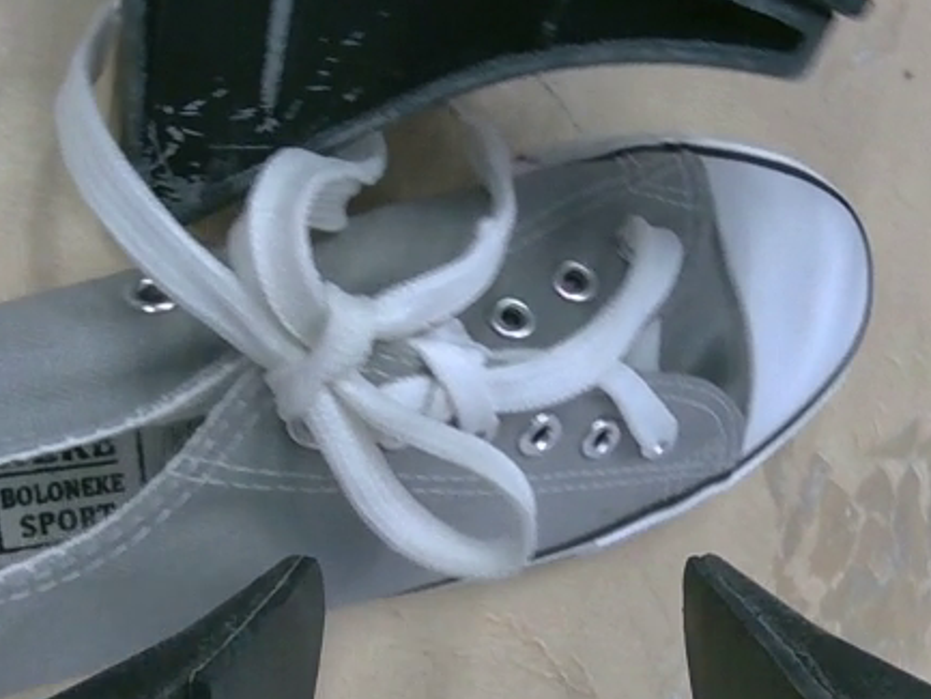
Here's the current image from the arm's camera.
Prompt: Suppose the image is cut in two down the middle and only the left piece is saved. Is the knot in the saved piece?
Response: Yes.

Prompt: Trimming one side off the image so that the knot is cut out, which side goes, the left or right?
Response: Left.

